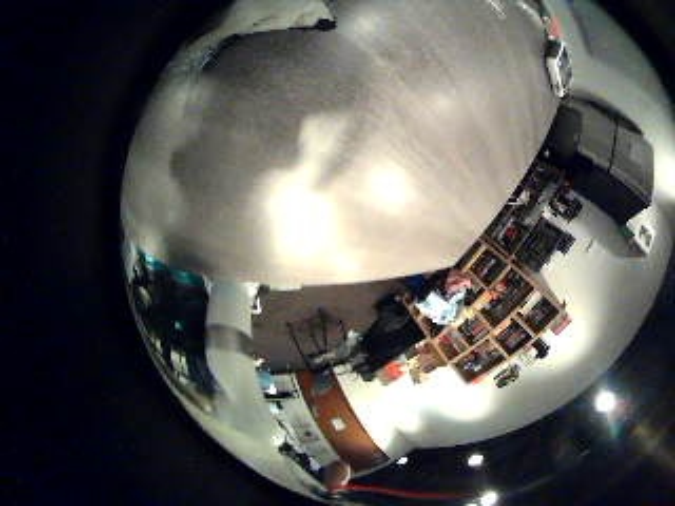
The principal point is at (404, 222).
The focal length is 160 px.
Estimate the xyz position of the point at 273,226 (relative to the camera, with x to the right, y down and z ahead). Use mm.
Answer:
(-149, 4, 147)

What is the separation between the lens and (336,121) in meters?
0.13

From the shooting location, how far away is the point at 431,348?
1.84 metres

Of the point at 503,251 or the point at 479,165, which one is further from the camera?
the point at 503,251

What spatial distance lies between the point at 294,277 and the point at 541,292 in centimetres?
193.0

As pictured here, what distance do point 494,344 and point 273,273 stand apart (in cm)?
209.2

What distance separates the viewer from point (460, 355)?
5.006 ft

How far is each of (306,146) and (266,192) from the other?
0.06 metres

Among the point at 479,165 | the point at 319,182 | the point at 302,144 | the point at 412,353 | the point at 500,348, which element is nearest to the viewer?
the point at 302,144

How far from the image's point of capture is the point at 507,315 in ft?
4.96

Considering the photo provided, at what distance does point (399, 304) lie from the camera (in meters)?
2.08

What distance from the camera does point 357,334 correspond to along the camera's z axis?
228.1 cm

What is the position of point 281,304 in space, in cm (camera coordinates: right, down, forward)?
(-120.5, 80.2, 118.5)

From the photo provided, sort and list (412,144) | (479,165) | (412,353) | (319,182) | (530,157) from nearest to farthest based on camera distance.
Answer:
(319,182)
(412,144)
(479,165)
(530,157)
(412,353)

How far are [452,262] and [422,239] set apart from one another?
0.721ft

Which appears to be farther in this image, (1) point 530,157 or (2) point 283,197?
(1) point 530,157

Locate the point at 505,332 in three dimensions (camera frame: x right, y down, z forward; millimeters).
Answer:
(1149, 1251, 1382)

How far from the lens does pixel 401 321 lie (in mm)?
1839

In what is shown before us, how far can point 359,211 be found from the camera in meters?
0.20

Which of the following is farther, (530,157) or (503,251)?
(503,251)

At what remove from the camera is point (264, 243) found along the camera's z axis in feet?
0.49

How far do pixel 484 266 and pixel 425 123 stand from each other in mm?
1984

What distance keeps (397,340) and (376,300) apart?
0.74 m
